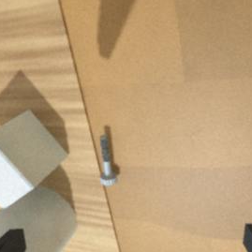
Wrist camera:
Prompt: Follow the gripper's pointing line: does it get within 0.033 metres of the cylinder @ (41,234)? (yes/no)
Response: No

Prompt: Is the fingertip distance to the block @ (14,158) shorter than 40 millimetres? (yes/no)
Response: No

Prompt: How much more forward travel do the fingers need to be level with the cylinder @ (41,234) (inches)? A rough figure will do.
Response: 2 inches

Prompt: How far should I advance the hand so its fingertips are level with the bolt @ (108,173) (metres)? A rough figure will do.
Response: 0.06 metres

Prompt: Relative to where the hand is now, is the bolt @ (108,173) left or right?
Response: Left

